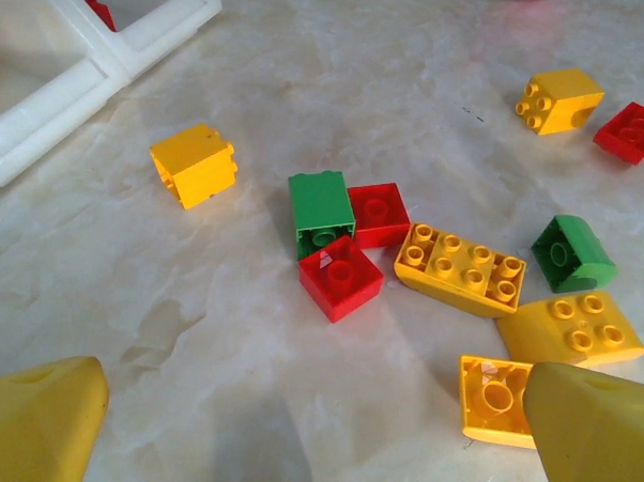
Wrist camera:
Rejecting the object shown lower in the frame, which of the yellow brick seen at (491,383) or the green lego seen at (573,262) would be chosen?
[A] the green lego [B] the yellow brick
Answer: A
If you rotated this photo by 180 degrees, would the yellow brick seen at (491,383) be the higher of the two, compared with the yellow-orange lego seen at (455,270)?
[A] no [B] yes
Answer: B
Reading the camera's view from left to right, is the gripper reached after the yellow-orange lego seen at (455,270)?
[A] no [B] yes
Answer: A
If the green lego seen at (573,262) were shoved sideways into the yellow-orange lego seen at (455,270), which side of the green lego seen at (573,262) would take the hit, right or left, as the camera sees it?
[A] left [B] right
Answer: A
